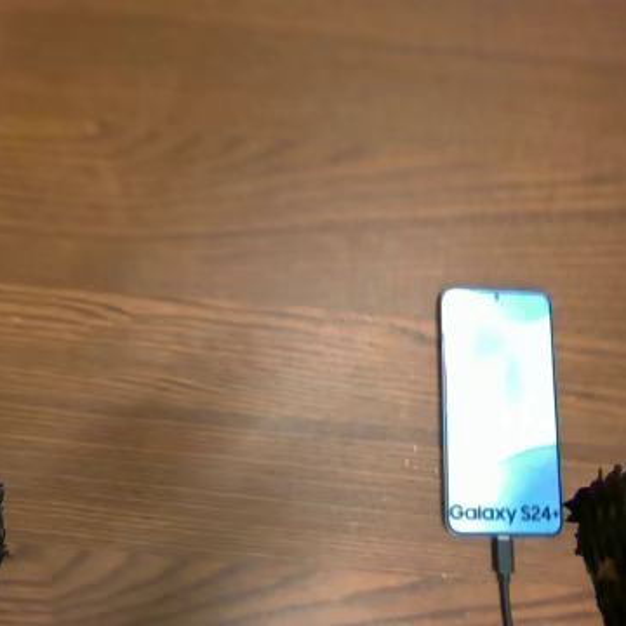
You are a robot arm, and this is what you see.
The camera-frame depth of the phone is 0.361 metres.
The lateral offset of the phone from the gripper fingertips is 0.144 metres to the right.
